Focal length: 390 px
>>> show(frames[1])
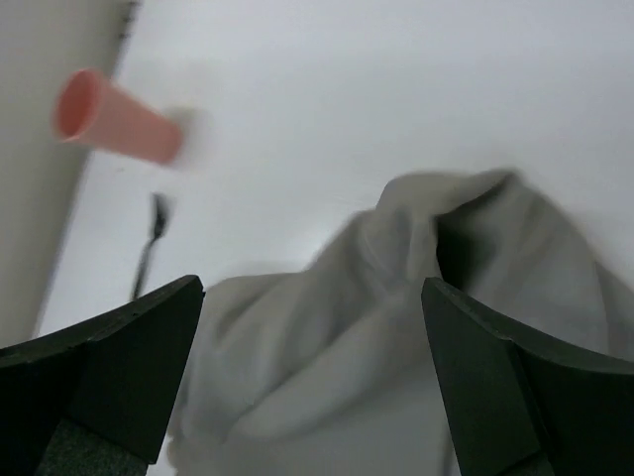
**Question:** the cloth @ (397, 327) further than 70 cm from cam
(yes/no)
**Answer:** no

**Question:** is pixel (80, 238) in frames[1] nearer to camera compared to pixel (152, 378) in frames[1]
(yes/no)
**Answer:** no

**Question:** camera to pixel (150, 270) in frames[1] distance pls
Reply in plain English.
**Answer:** The distance from the camera to pixel (150, 270) in frames[1] is 52.3 cm.

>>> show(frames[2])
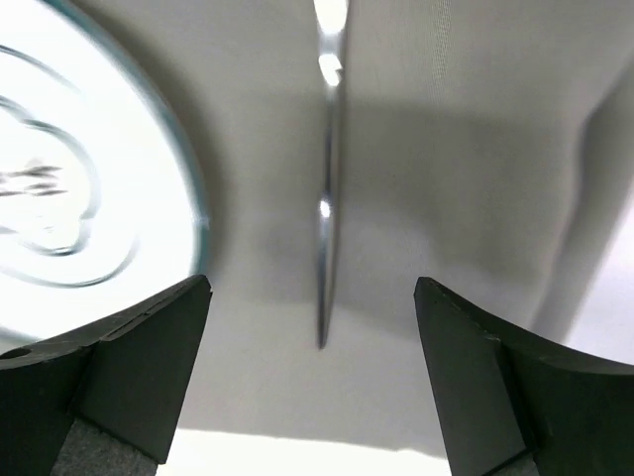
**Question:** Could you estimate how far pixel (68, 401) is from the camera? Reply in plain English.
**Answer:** The camera is separated from pixel (68, 401) by 7.0 cm.

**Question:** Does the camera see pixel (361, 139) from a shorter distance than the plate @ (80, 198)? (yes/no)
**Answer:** yes

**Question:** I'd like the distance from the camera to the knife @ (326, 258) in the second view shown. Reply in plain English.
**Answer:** Seen from the camera, the knife @ (326, 258) in the second view shown lies at a depth of 17.7 cm.

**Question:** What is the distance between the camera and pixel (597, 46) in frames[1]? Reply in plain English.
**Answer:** The image puts pixel (597, 46) in frames[1] at a depth of 32.0 cm.

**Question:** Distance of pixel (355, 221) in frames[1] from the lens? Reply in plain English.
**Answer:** The z-distance from the camera to pixel (355, 221) in frames[1] is 37.0 cm.

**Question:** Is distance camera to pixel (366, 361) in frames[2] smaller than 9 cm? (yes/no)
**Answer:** no

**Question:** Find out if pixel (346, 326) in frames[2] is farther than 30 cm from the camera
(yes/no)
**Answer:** no

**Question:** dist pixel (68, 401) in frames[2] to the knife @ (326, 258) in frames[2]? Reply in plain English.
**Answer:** The 3D distance between pixel (68, 401) in frames[2] and the knife @ (326, 258) in frames[2] comes to 11.9 cm.

